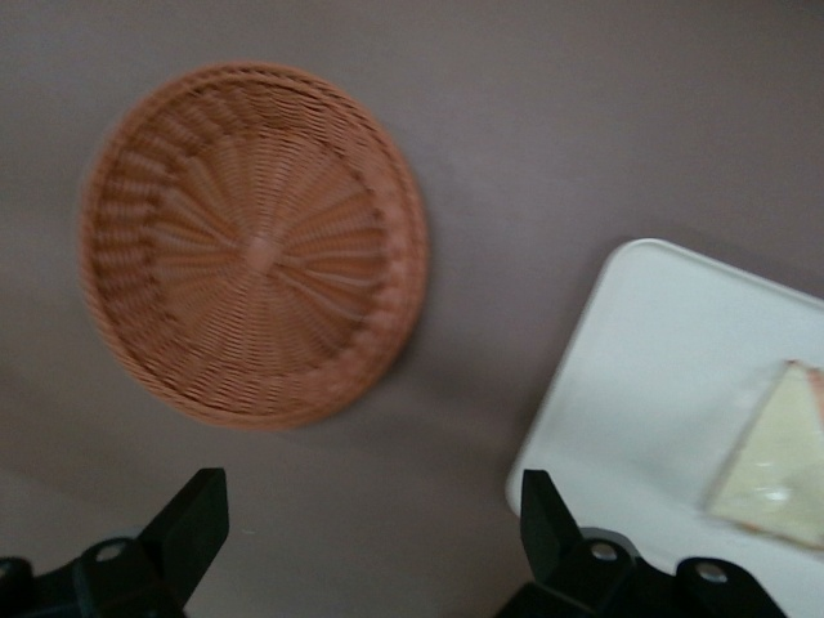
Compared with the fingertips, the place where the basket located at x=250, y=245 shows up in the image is higher.
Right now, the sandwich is 40.2 cm from the gripper tips.
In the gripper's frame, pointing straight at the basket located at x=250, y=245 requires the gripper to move up.
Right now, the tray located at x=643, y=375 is 32.5 cm from the gripper tips.
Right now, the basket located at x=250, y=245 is 32.7 cm from the gripper tips.
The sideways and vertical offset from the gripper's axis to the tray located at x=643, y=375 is 20.5 cm right and 4.0 cm down.
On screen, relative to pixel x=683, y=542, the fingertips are higher.
